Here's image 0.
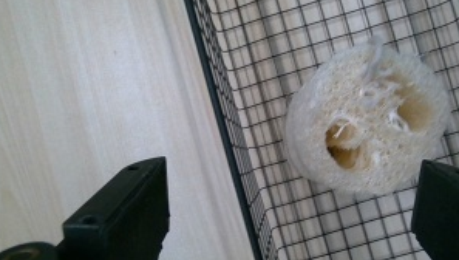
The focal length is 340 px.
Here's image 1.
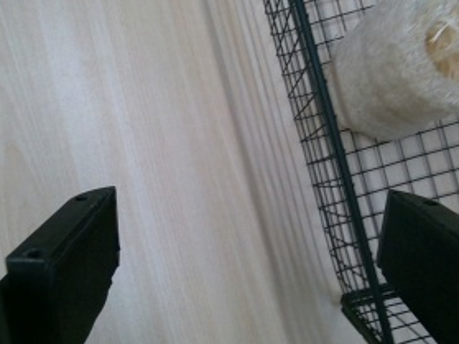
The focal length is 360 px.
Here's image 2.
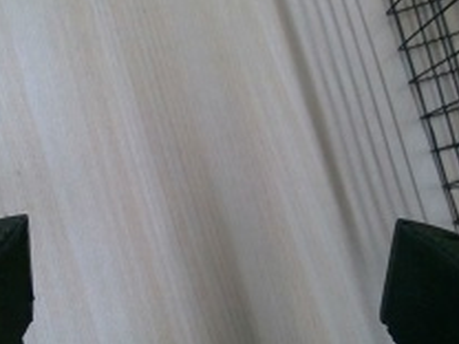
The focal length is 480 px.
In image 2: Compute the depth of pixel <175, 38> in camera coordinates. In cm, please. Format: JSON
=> {"result_cm": 18.3}
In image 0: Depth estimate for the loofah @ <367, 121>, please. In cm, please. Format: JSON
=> {"result_cm": 13.0}
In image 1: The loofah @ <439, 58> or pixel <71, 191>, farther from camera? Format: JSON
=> {"result": "pixel <71, 191>"}
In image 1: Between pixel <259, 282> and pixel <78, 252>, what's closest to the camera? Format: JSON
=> {"result": "pixel <78, 252>"}
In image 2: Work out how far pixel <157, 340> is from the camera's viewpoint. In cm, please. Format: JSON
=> {"result_cm": 17.3}
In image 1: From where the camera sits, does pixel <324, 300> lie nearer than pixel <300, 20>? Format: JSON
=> {"result": false}
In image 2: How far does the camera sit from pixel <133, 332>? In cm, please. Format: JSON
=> {"result_cm": 17.2}
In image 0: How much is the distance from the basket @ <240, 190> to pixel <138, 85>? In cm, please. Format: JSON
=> {"result_cm": 12.8}
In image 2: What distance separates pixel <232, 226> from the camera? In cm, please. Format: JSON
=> {"result_cm": 17.8}
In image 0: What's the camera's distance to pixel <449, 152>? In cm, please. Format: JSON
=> {"result_cm": 19.8}
